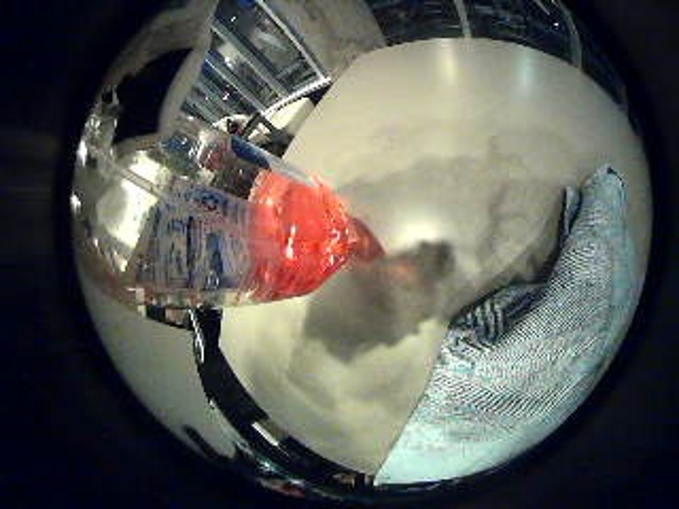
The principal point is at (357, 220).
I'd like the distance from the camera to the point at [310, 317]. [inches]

About 5.7 in.

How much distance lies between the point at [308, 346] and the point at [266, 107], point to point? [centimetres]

About 401.3 cm.

